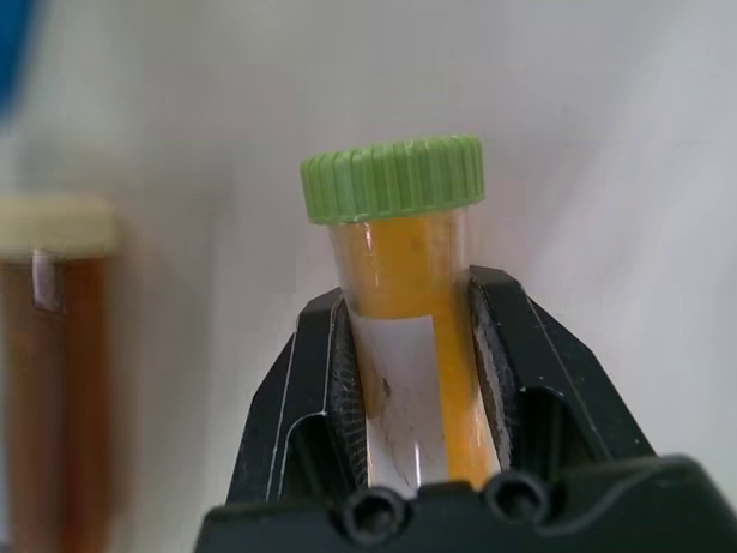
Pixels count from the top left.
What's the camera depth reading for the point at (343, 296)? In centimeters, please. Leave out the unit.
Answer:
9.4
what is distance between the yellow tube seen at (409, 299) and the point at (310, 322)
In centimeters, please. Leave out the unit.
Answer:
1.8
